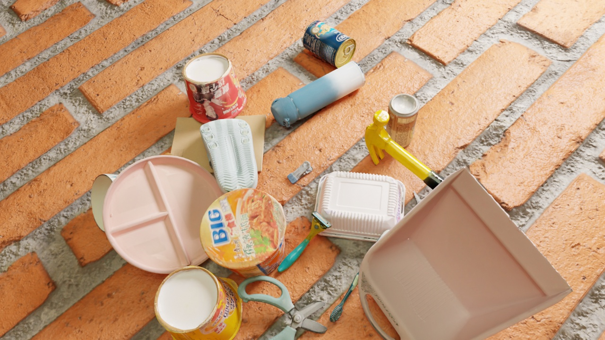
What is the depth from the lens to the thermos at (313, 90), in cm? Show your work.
Edge pixels: (274, 118), (362, 70)
Actual span across the line of sight ≈ 22.5 cm
Span in pixels = √((362 - 274)² + (118 - 70)²) = 100 px
Focal length ≈ 430 px
Depth = focal length × actual span / span in pixels = 430 × 22.5 / 100 = 96.8 cm
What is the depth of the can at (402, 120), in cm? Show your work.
Edge pixels: (408, 94), (397, 143)
Actual span across the line of sight ≈ 10.3 cm
Span in pixels = √((408 - 397)² + (143 - 94)²) = 50 px
Depth = focal length × actual span / span in pixels = 430 × 10.3 / 50 = 88.6 cm
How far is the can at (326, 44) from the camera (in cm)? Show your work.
Edge pixels: (305, 30), (352, 57)
Actual span across the line of sight ≈ 12.9 cm
Span in pixels = √((352 - 305)² + (57 - 30)²) = 54 px
Depth = focal length × actual span / span in pixels = 430 × 12.9 / 54 = 102.7 cm
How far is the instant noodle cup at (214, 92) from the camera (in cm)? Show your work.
Edge pixels: (207, 53), (221, 119)
Actual span across the line of sight ≈ 15.2 cm
Span in pixels = √((221 - 207)² + (119 - 53)²) = 67 px
Depth = focal length × actual span / span in pixels = 430 × 15.2 / 67 = 97.6 cm
